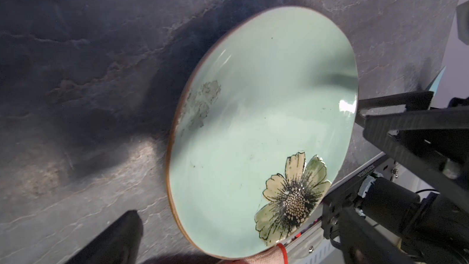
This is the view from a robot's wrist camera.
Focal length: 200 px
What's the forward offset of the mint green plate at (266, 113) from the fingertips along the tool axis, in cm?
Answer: About 8.3 centimetres.
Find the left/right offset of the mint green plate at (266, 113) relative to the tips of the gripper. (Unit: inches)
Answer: 1.1 inches to the right.
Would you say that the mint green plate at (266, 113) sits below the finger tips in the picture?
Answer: No.
